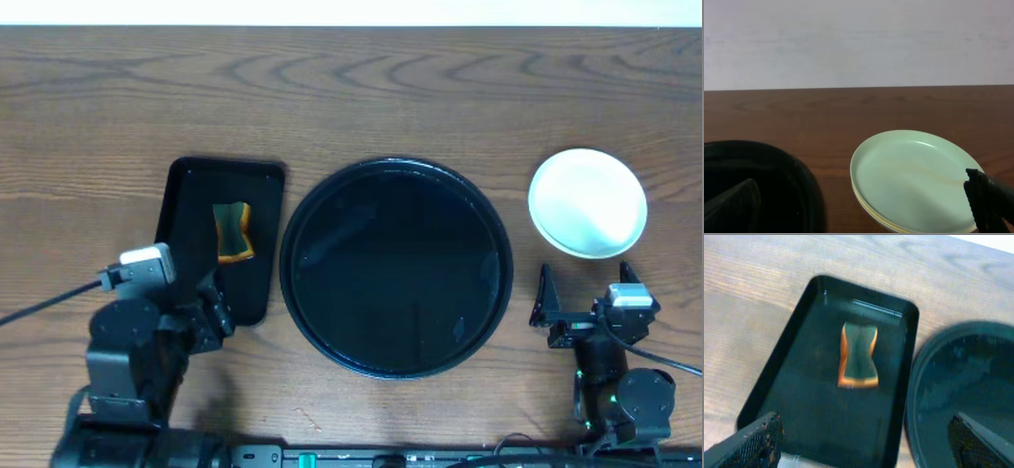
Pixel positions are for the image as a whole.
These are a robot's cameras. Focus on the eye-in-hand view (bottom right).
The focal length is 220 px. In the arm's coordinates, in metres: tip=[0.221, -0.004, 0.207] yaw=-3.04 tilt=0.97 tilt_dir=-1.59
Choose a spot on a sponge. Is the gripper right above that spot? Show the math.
Sponge: pixel (858, 355)
Going straight down, the gripper lands at: (834, 451)
Offset right in the picture ≈ 0.023 m
Offset up in the picture ≈ 0.125 m
Picture right, in the arm's axes = (cos(yaw), sin(yaw)) = (cos(-3.04), sin(-3.04)) = (-0.995, -0.101)
Picture up, in the arm's axes = (-sin(yaw), cos(yaw)) = (0.101, -0.995)
Move = offset right × picture right + offset up × picture up = 0.023 × (-0.995, -0.101) + 0.125 × (0.101, -0.995) = (-0.010, -0.127) m
New position = tip + move = (0.221, -0.004) + (-0.010, -0.127) = (0.211, -0.131) m
Distance to move = √((-0.010)² + (-0.127)²) = 0.127 m
Lined up (within 0.02 m)? 0.127 ≥ 0.02, so no
